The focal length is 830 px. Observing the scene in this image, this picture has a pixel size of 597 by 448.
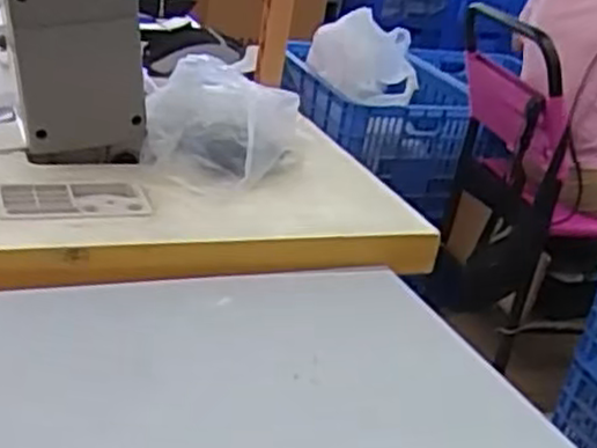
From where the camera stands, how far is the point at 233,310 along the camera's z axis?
72.7 cm

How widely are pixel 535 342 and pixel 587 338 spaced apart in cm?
23.3

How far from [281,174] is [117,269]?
0.947ft

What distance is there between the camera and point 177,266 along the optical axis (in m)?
0.772

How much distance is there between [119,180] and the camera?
875 mm

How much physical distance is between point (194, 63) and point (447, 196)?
1408 millimetres

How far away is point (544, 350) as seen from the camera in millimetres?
1932

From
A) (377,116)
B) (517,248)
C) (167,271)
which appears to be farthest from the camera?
(377,116)

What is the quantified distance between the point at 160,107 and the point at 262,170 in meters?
0.161

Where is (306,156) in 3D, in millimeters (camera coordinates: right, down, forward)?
(8, -83, 1041)

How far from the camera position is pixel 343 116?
7.076 ft

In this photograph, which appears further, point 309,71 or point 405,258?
point 309,71

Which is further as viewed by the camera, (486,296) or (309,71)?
(309,71)

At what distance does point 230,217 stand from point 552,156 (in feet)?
3.785

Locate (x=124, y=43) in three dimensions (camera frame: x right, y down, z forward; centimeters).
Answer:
(-18.7, -19.4, 87.9)

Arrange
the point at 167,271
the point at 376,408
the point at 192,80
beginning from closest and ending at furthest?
the point at 376,408, the point at 167,271, the point at 192,80

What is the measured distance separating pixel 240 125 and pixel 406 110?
4.215 ft

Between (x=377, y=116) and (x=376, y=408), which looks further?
(x=377, y=116)

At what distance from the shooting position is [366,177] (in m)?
1.011

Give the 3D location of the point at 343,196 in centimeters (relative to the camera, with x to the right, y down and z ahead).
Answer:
(4.9, -3.1, 94.3)

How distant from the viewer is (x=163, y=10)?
1.682m

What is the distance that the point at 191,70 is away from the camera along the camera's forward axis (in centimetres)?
96.4

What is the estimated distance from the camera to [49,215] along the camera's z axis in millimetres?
777
